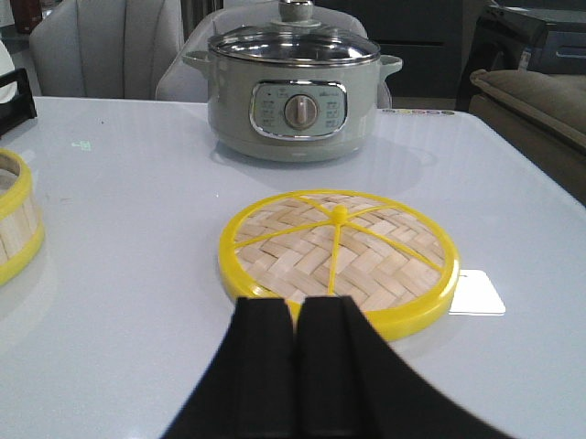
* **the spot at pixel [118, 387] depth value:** 30 cm
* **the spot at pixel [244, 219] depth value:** 45 cm
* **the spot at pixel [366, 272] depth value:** 37 cm
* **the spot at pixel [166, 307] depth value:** 37 cm
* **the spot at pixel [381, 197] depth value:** 51 cm
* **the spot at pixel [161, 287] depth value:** 39 cm
